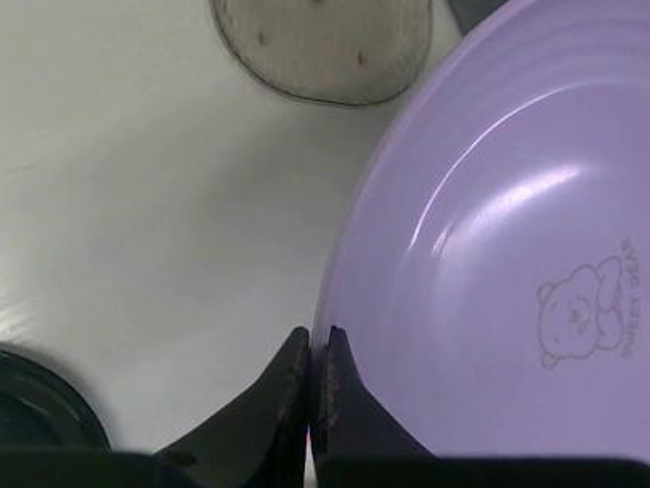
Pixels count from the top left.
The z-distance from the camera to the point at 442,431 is 17.2 cm.
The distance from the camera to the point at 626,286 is 19.1 cm.
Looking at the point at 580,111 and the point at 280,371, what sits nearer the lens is the point at 280,371.
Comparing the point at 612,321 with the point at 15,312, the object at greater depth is the point at 15,312.
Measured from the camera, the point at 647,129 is 17.8 cm away.
